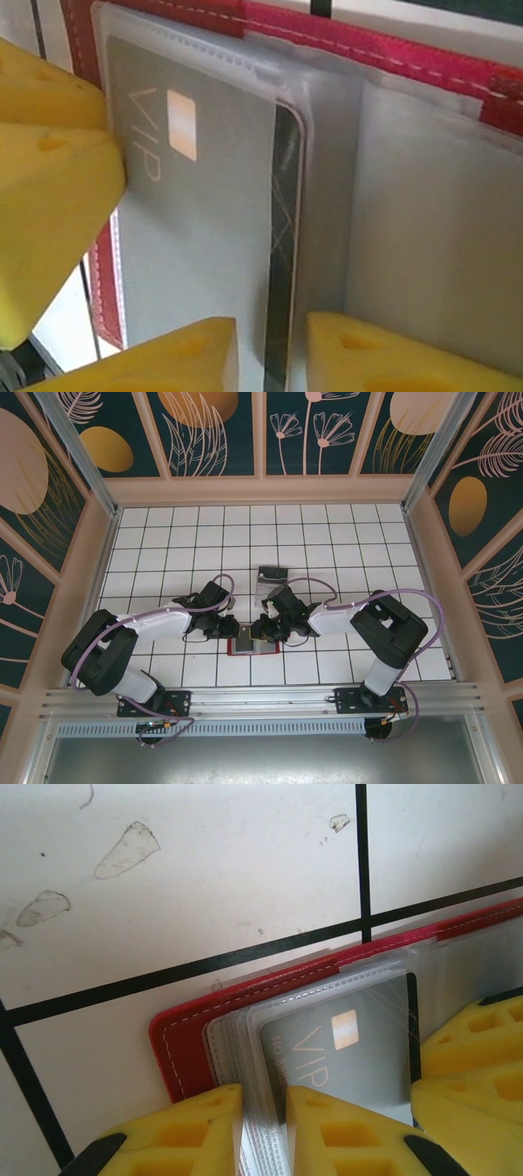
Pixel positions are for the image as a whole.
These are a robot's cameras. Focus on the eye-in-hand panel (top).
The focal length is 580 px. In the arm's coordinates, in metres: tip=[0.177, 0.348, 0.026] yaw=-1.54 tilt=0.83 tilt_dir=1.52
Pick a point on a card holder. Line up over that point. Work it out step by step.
Card holder: pixel (405, 54)
Where the gripper would land: (271, 343)
Error right in the image ≈ 0.014 m
Error up in the image ≈ 0.049 m
Image right, in the arm's axes = (cos(yaw), sin(yaw)) = (cos(-1.54), sin(-1.54)) = (0.031, -1.000)
Image up, in the arm's axes = (-sin(yaw), cos(yaw)) = (1.000, 0.031)
Move = error right × image right + error up × image up = 0.014 × (0.031, -1.000) + 0.049 × (1.000, 0.031) = (0.049, -0.012) m
Target = tip + move = (0.177, 0.348) + (0.049, -0.012) = (0.226, 0.336) m
Distance to move = √(0.049² + (-0.012)²) = 0.050 m
Lined up before moving (within 0.02 m)? 0.050 ≥ 0.02, so no
